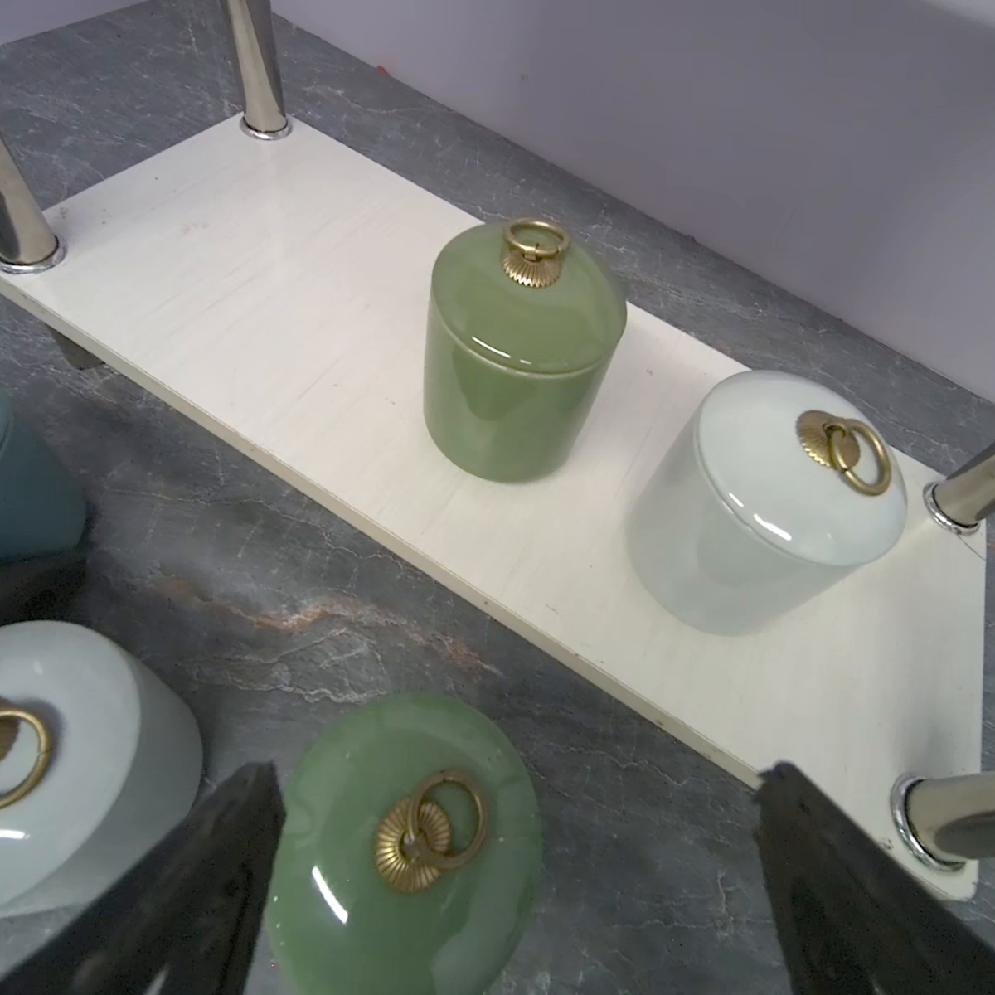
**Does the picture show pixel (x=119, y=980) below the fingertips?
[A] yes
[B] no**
[A]

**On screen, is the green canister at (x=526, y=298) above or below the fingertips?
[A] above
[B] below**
[A]

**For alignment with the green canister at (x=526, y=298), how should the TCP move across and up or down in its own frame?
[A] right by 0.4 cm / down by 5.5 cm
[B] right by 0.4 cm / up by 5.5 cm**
[B]

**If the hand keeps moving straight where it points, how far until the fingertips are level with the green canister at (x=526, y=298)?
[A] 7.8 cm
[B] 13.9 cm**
[B]

